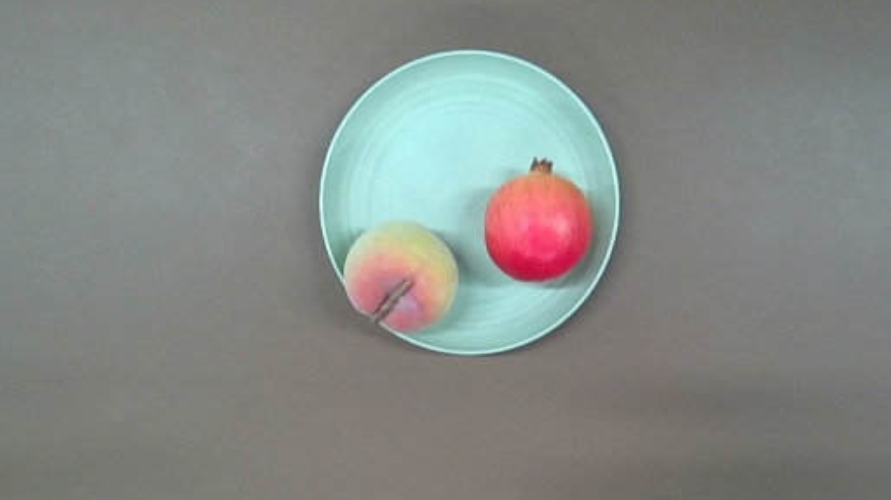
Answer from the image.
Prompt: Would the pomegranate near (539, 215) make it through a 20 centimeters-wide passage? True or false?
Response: True.

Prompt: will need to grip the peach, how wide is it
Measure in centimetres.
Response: About 8.1 centimeters.

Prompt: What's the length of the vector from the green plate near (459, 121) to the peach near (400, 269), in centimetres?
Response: The distance is about 13.5 centimeters.

